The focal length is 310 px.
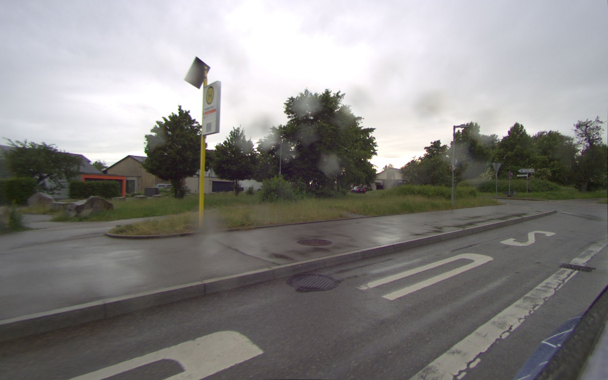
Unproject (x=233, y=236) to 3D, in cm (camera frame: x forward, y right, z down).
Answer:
(739, -157, 113)

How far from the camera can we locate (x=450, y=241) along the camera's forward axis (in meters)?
8.17

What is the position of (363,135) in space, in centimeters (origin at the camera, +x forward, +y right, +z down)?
(3099, 628, -484)

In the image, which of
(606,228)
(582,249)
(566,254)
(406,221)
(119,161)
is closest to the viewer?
(566,254)

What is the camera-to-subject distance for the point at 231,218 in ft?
28.6

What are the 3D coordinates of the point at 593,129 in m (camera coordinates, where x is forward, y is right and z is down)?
(38.63, 36.06, -6.78)

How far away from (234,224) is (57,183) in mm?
34120

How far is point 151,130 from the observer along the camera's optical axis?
22582 millimetres

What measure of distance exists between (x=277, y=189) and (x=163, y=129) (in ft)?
37.8

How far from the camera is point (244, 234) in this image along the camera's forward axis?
7.70 meters

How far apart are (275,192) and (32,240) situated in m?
10.1

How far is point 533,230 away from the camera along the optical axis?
1064cm

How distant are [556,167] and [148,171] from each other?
179 feet

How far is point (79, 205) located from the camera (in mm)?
12019

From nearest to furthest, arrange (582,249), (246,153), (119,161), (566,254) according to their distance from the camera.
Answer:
1. (566,254)
2. (582,249)
3. (246,153)
4. (119,161)

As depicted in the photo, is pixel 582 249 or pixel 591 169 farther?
pixel 591 169

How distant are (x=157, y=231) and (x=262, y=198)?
8616mm

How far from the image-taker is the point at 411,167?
24.8 metres

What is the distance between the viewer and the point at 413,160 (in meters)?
24.3

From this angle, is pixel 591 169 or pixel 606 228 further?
pixel 591 169

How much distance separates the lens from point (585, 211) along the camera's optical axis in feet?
59.8

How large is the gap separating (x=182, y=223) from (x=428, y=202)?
485 inches

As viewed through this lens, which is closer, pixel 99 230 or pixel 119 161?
pixel 99 230
